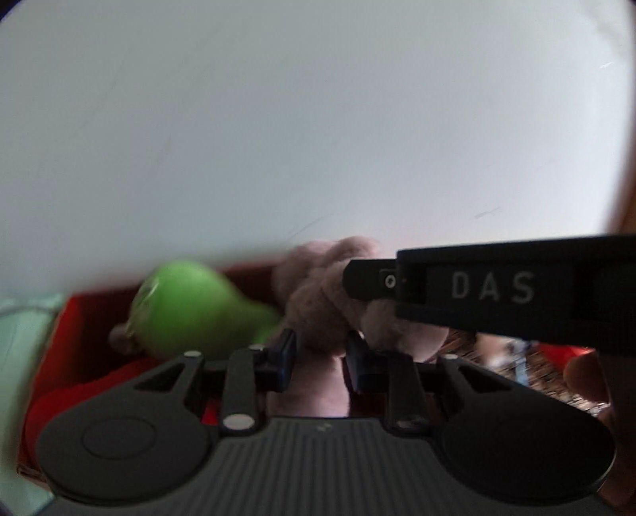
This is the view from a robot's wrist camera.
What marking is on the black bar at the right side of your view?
The black bar has the letters "DAS" printed on it in a light color.
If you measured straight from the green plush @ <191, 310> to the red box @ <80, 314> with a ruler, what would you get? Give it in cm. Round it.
~16 centimetres
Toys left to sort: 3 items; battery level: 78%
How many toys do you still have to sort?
There are 3 items left to sort.
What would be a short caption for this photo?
Gripper over a box of soft toys
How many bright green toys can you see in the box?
One
